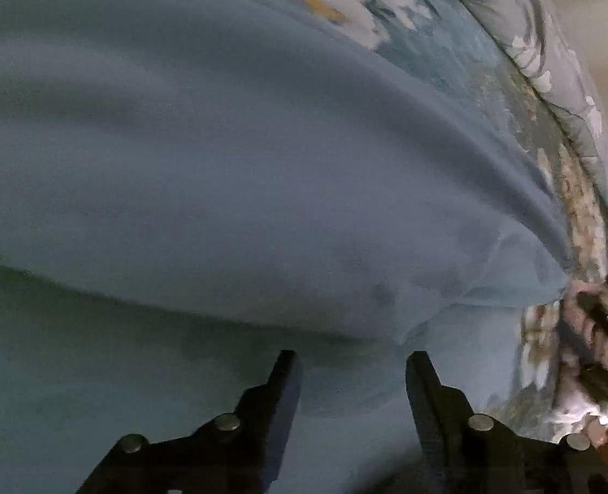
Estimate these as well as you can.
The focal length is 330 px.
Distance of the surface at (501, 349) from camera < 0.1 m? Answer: no
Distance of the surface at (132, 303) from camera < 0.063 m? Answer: no
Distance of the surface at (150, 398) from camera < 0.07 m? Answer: no
